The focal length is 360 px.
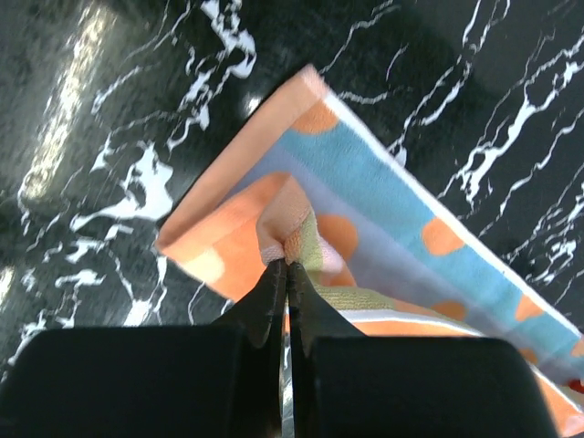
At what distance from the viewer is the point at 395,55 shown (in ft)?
0.544

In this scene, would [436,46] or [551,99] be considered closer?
[436,46]

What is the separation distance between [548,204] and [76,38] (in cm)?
28.8

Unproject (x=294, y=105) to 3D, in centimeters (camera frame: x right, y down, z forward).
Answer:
(0.0, -5.5, 16.6)

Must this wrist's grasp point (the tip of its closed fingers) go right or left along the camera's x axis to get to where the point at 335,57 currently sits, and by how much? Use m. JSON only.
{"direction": "right", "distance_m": 0.021}

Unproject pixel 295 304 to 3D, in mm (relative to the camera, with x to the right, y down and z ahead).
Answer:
(0, 22, 94)

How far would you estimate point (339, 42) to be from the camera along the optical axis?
157 mm

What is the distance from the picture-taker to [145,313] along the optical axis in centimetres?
21.0

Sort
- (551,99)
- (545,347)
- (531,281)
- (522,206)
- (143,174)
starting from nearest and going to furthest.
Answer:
(143,174) → (551,99) → (522,206) → (531,281) → (545,347)

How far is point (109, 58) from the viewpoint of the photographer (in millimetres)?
140

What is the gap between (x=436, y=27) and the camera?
16.4 centimetres

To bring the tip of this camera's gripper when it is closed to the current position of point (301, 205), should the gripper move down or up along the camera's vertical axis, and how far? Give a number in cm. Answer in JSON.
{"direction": "up", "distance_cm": 2.7}

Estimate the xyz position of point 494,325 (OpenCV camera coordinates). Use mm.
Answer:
(173, 89, 304)

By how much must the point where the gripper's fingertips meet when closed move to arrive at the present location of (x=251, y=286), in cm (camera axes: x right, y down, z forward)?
(-2.3, 1.9, 6.3)

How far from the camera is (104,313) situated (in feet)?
0.668

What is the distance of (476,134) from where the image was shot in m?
0.200

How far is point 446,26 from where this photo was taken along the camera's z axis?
6.48 inches

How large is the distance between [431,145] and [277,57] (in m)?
0.098

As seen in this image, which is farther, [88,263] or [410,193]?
[410,193]

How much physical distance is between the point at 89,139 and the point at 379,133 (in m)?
0.137

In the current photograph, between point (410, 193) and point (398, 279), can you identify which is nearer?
point (410, 193)

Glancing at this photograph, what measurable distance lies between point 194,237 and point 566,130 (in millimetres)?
228

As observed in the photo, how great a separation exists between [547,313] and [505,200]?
0.153 meters

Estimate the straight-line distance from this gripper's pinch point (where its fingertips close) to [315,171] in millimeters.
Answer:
62

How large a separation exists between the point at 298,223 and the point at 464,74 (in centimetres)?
11.5

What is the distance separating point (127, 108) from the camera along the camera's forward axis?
151 millimetres

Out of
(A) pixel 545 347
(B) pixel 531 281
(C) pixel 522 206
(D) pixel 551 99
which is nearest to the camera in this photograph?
(D) pixel 551 99
